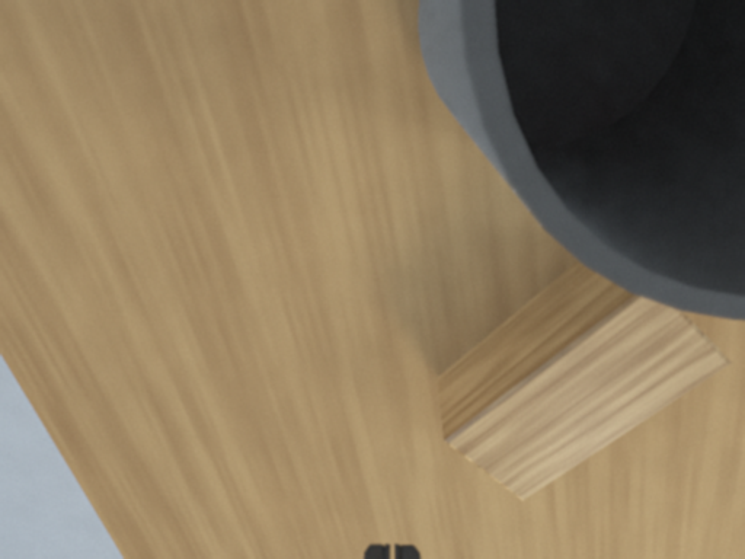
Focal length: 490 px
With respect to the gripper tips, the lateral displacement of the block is 50 millimeters right.
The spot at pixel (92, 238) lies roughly 137 millimeters from the fingertips.
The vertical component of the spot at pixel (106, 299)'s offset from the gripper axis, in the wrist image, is 23 millimeters up.
